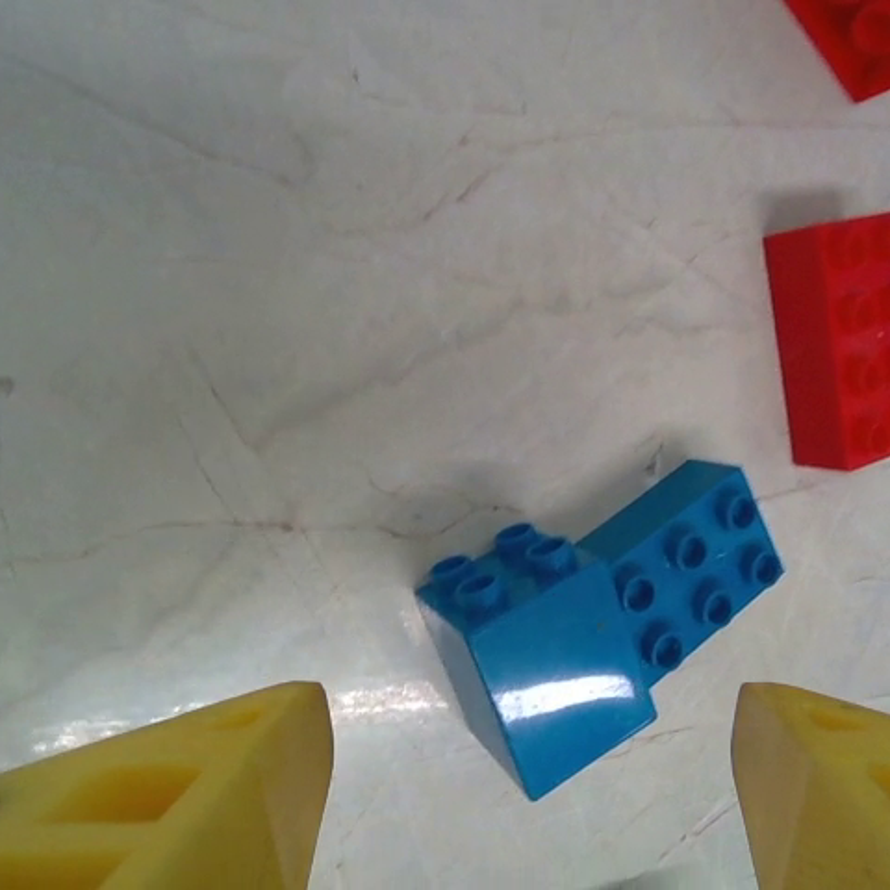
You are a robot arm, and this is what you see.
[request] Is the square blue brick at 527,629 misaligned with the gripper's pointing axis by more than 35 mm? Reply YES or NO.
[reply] NO
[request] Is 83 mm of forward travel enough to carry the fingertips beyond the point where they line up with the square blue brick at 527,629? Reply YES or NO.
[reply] YES
